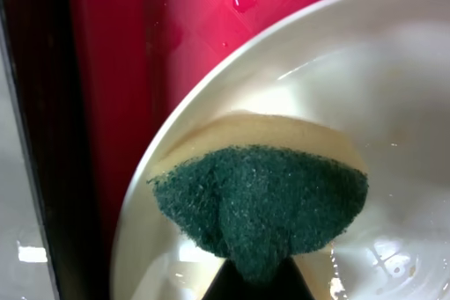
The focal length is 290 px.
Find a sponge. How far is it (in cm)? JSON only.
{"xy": [259, 183], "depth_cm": 7.2}
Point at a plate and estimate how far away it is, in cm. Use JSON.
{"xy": [412, 73], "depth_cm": 8.7}
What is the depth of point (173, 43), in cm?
8.5
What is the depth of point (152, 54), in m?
0.085
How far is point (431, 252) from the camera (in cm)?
10.4
